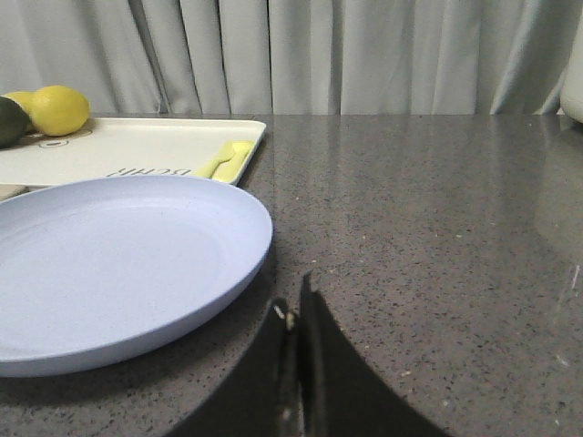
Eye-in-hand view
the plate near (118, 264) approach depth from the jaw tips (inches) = 7.2
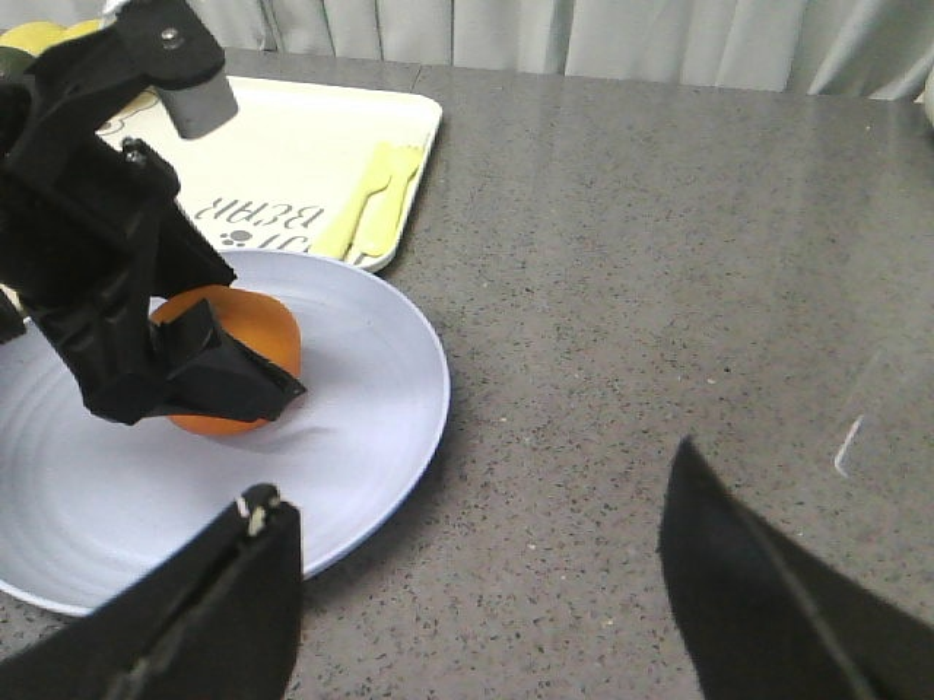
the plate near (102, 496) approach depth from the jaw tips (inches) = 7.2
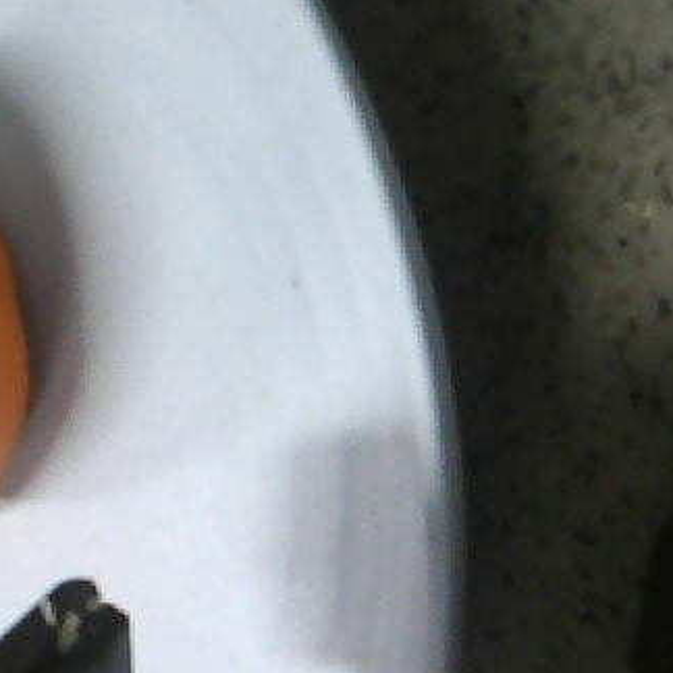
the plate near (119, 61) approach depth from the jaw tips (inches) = 2.5
